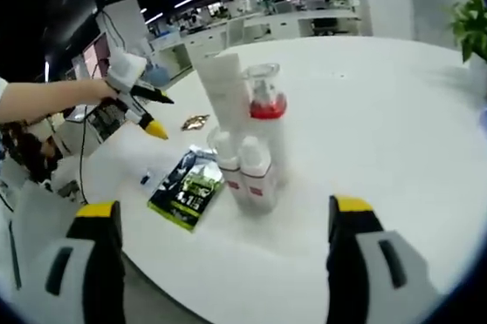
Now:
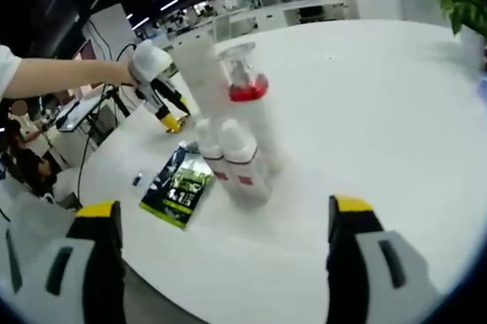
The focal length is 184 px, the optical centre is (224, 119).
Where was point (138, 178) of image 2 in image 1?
[146, 177]
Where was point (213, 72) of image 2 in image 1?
[236, 88]
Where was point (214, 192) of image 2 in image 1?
[222, 199]
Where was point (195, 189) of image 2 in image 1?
[204, 194]
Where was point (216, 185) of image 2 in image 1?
[225, 192]
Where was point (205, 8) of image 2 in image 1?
[219, 9]
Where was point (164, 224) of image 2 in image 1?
[171, 225]
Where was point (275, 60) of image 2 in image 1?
[288, 72]
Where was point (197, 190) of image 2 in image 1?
[206, 195]
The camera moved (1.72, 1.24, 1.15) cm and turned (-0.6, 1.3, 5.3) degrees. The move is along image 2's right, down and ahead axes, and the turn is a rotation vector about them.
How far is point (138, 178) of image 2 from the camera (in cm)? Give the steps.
Match in image 1: (146, 177)
Lens distortion: too large to triangulate
Estimated depth: about 33.2 cm
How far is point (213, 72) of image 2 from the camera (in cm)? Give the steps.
Match in image 1: (236, 88)
Lens distortion: small
Without the rotation = (236, 88) rotated by (0.6, -1.3, -5.3) degrees = (229, 85)
Shift in x = 229 - 213 = 16 px
Pixels from centre = 229 - 224 = 5 px
Depth = (focal length * move right - pixels from centre * move ahead) / shift = (184 * 1.72 - 5 * 1.15) / 16 = (316.48 - 5.75) / 16 = 310.73 / 16 = 19.4 cm
